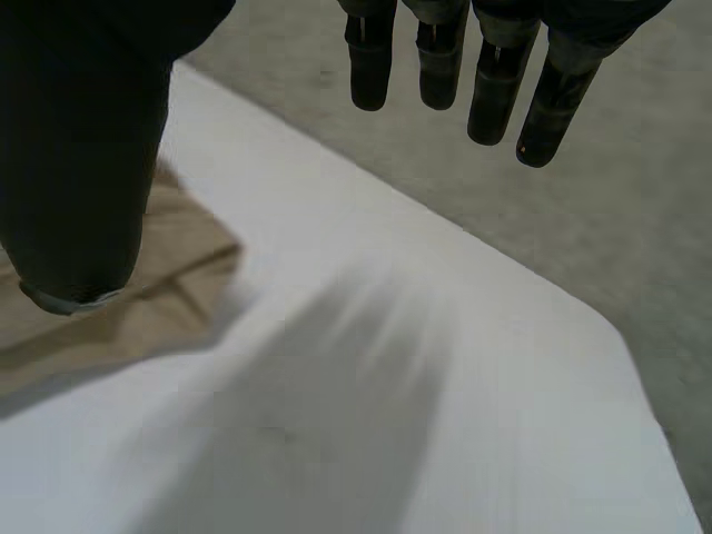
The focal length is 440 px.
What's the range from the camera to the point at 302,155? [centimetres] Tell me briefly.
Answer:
It's about 48.4 cm away.
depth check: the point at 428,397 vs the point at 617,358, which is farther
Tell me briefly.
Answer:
The point at 617,358 is more distant.
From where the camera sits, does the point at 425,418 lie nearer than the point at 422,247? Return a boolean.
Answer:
True
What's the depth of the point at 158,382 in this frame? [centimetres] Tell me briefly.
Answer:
Around 18.2 cm.
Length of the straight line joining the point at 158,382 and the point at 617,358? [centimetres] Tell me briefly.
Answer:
It's about 40.9 cm.
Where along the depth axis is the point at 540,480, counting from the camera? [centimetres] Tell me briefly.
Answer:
The point at 540,480 sits about 23.4 cm away.
